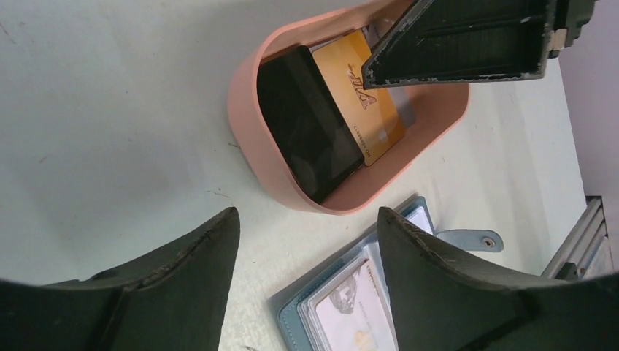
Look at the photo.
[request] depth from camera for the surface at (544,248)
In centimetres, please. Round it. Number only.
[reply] 42
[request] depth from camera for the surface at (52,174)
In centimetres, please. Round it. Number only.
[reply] 13
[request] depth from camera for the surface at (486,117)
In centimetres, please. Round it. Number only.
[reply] 35
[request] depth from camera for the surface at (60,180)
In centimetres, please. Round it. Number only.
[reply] 13
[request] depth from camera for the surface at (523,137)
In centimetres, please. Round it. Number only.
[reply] 40
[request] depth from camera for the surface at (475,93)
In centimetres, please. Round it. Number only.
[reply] 34
